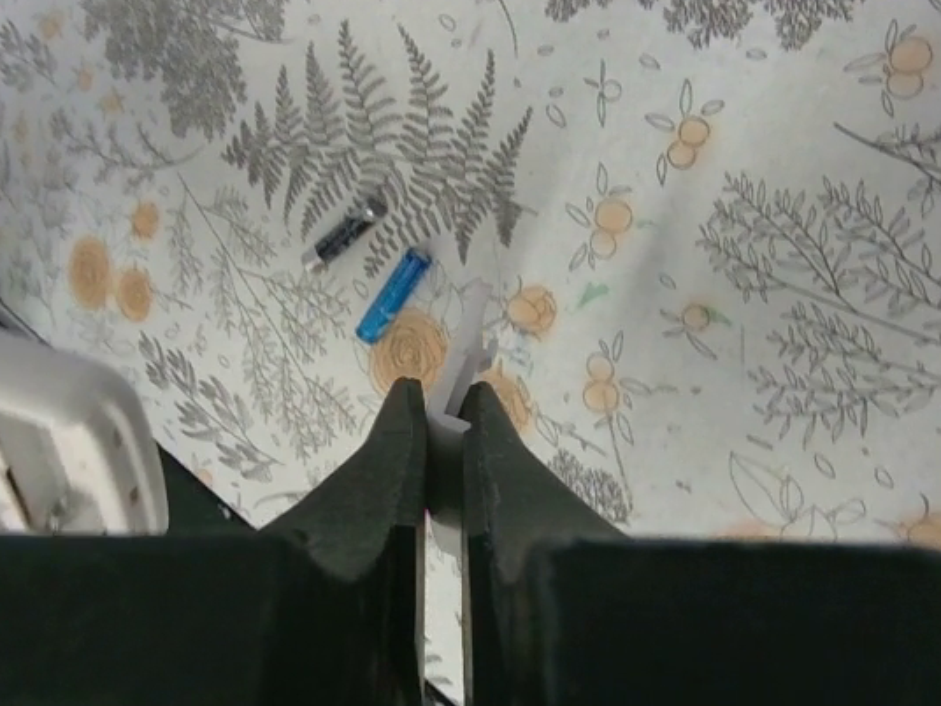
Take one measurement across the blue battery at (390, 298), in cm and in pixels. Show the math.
Physical size ≈ 4.2 cm
Edge pixels: (363, 339), (421, 253)
Size in the image = sqrt((421 - 363)^2 + (339 - 253)^2) = 104 px
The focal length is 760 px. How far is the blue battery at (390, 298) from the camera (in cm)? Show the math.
Depth = focal length * physical size / size in the image = 760 * 4.2 / 104 = 30.7 cm
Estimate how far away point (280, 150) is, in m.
0.333
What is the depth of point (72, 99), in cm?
41.4
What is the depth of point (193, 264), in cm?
36.6
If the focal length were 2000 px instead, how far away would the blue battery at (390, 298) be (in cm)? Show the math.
Depth = focal length * physical size / size in the image = 2000 * 4.2 / 104 = 80.8 cm
